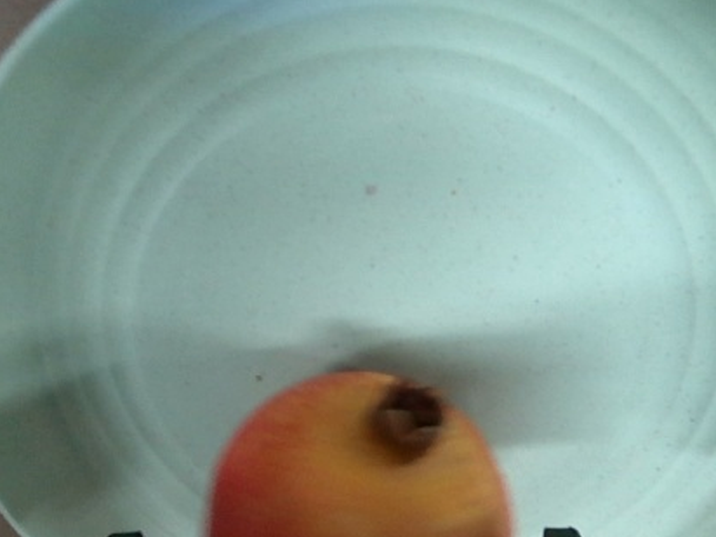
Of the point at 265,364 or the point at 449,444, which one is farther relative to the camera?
the point at 265,364

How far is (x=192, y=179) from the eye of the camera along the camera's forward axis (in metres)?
0.174

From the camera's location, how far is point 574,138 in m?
0.167

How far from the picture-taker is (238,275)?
0.185 metres

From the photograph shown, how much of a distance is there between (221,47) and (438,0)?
51mm

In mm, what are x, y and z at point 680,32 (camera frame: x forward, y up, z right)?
(146, 52, 71)

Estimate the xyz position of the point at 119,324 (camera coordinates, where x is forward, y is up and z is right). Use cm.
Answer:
(19.0, -1.6, -6.6)

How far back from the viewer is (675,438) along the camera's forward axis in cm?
19.3

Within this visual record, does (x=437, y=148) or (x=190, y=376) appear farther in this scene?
(x=190, y=376)

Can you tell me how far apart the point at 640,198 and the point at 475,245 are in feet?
0.144

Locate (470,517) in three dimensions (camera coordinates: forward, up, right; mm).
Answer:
(152, -58, 26)

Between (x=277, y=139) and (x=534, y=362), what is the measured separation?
0.310 feet

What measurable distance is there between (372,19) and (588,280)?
0.088 meters

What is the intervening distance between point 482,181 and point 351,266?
41mm

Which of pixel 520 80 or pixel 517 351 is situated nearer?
pixel 520 80

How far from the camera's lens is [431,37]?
6.27 inches

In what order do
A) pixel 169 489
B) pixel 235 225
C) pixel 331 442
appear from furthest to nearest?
pixel 169 489 > pixel 235 225 > pixel 331 442

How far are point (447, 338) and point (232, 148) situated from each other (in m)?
0.078

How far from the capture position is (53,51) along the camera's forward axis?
5.91 inches

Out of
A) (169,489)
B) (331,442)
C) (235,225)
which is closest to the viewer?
(331,442)

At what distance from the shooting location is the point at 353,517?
14.7cm

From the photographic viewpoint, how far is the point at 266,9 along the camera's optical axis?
157 millimetres

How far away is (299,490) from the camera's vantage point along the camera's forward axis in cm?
15.0
